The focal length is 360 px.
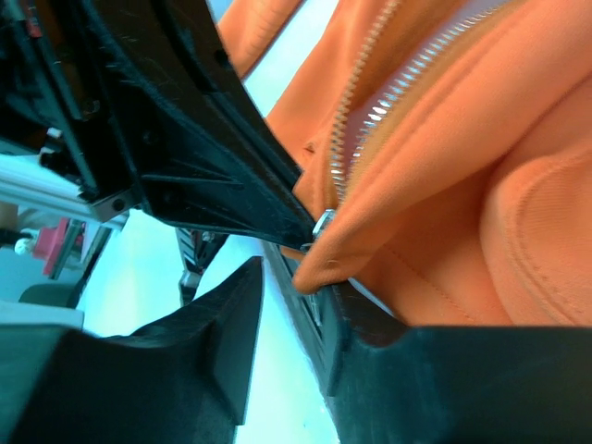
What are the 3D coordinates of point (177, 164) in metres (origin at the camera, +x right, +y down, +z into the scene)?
(-0.058, -0.025, 0.164)

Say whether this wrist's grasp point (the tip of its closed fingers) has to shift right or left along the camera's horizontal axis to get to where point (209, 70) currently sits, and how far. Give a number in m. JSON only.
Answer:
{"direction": "left", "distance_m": 0.032}

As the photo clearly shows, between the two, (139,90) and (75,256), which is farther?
(75,256)

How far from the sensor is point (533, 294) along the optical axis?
10.3cm

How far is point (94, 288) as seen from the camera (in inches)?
30.67

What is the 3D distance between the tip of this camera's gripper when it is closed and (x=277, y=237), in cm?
1.4

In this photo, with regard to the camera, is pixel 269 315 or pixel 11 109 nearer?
pixel 11 109

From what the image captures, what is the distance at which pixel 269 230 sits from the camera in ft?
0.511

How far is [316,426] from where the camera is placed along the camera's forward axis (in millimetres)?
206

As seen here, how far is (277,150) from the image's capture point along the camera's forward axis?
0.485 feet

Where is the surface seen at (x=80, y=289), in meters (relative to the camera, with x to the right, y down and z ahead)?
(-0.564, 0.178, 0.908)

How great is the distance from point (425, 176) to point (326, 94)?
192mm

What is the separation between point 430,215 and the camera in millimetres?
134

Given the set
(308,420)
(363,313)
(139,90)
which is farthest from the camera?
(308,420)

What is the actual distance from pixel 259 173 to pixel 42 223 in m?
1.519

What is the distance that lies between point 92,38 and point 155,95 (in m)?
0.029

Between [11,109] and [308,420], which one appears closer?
[11,109]

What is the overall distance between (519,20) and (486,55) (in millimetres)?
11

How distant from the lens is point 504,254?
11.1 cm

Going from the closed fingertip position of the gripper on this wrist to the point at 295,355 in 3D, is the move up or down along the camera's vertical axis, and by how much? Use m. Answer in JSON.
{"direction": "down", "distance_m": 0.070}

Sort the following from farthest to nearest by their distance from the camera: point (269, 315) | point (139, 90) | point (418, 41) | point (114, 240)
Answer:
point (114, 240), point (269, 315), point (139, 90), point (418, 41)

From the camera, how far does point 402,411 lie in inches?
1.43

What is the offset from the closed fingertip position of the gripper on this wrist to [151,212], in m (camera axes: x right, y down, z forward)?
(-0.066, -0.022, 0.020)

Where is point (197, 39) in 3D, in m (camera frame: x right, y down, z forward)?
(-0.042, -0.071, 0.143)

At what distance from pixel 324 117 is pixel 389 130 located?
0.557 feet

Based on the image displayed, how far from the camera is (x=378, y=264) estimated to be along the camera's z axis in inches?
5.64

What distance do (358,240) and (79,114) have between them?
114mm
